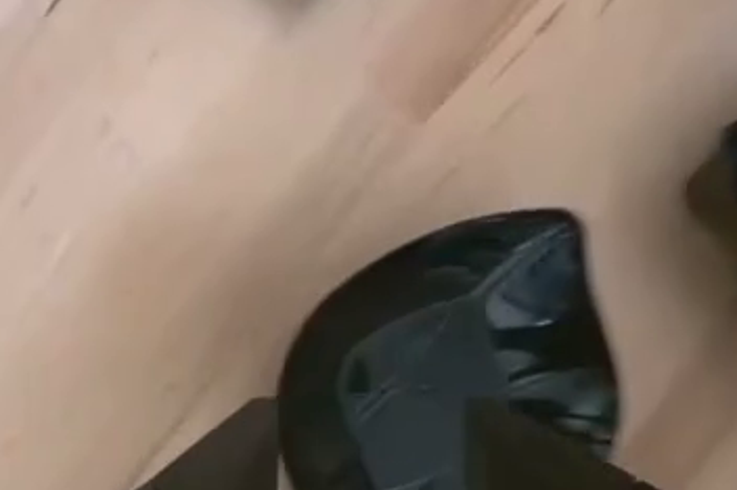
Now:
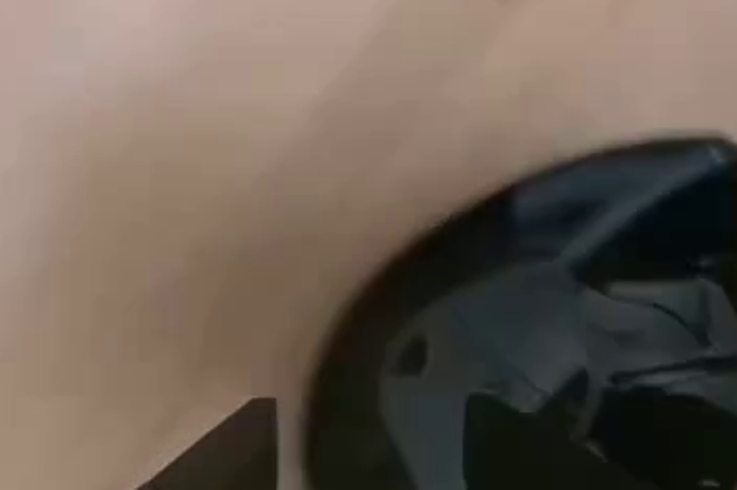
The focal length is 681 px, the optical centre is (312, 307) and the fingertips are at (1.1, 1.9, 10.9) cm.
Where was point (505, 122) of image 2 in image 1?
[422, 199]
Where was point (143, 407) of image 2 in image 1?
[163, 402]
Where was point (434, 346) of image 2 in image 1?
[374, 364]
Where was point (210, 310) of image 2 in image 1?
[212, 332]
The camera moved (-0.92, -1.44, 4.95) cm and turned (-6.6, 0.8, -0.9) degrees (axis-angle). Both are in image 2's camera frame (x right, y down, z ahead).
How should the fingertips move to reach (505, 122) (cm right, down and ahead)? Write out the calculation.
Match in image 1: (422, 199)
Lens distortion: small
Corrected for the turn = (422, 199) rotated by (6.6, -0.8, 0.9) degrees = (417, 119)
Parallax in x = 417 - 505 = -88 px
Pixels from centre = 417 - 312 = 105 px
Depth = (focal length * move right - pixels from centre * move ahead) / parallax = (681 * (-0.92) - 105 * 4.95) / (-88) = (-626.52 - 519.75) / (-88) = -1146.27 / (-88) = 13.0 cm
Right of the camera = (x - centre x) * depth / focal length = (505 - 312) * 13.0 / 681 = 3.7 cm
Down from the camera = (y - centre y) * depth / focal length = (122 - 307) * 13.0 / 681 = -3.5 cm
Offset = (right, down, depth) - fingertips = (3.7, -3.5, 13.0) - (1.1, 1.9, 10.9) = (2.6, -5.4, 2.1) cm
If I closed now, would that point be between the fingertips? no
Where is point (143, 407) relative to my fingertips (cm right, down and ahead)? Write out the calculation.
Match in image 1: (163, 402)
Lens distortion: small
Corrected for the turn = (163, 402) rotated by (6.6, -0.8, 0.9) degrees = (154, 321)
Parallax in y = 321 - 407 = -86 px
Pixels from centre = 321 - 307 = 14 px
Depth = (focal length * move down - pixels from centre * move ahead) / parallax = (681 * (-1.44) - 14 * 4.95) / (-86) = (-980.64 - 69.3) / (-86) = -1049.94 / (-86) = 12.2 cm
Right of the camera = (x - centre x) * depth / focal length = (143 - 312) * 12.2 / 681 = -3.0 cm
Down from the camera = (y - centre y) * depth / focal length = (407 - 307) * 12.2 / 681 = 1.8 cm
Offset = (right, down, depth) - fingertips = (-3.0, 1.8, 12.2) - (1.1, 1.9, 10.9) = (-4.1, -0.1, 1.3) cm
If I closed now, would that point be between the fingertips? maybe
